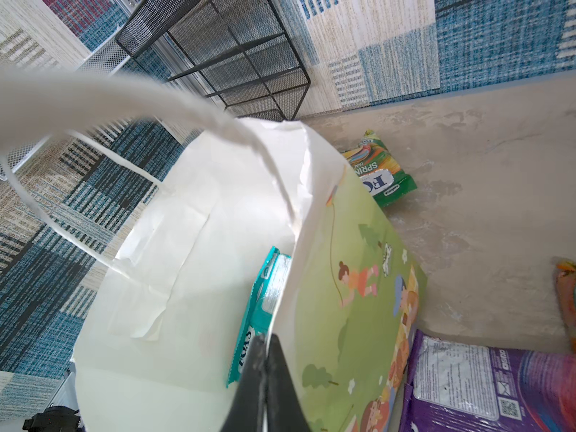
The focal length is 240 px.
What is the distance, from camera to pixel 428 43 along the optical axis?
440mm

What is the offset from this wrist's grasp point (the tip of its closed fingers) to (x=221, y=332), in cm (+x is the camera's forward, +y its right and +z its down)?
(15.4, -5.9, 6.4)

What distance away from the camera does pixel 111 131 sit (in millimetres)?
603

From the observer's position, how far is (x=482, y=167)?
35.9 cm

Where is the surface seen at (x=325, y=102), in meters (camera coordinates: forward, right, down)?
(0.616, 0.090, -0.265)

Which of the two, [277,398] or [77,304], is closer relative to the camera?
[277,398]

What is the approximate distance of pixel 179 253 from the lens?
0.22m

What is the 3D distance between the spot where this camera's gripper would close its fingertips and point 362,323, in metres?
0.10

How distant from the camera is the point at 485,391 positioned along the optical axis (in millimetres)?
225

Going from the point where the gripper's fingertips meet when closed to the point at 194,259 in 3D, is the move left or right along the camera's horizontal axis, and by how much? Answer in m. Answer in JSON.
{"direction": "left", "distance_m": 0.082}

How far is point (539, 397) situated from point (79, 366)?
348mm

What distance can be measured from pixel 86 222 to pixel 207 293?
56.3cm

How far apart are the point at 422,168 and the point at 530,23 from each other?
22.9 centimetres

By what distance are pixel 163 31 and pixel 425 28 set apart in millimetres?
476

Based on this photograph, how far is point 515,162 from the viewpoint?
1.127 ft

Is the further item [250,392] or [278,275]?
[278,275]

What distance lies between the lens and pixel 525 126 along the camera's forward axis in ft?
1.19

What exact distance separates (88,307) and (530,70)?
3.393 ft

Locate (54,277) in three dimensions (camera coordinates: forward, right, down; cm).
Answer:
(54.4, -57.7, 14.2)

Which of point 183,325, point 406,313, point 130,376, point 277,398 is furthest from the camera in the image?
point 406,313

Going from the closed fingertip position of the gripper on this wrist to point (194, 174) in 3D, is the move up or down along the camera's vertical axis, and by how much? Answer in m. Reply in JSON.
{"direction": "up", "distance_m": 0.086}

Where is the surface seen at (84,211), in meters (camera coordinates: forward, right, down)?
(0.577, -0.528, -0.011)

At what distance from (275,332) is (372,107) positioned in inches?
21.66

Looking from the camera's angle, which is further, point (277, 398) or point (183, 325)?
point (183, 325)

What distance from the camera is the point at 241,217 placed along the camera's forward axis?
9.99 inches

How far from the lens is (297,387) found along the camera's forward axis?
4.45 inches

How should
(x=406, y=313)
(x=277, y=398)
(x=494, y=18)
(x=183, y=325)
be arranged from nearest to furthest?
(x=277, y=398) → (x=183, y=325) → (x=406, y=313) → (x=494, y=18)
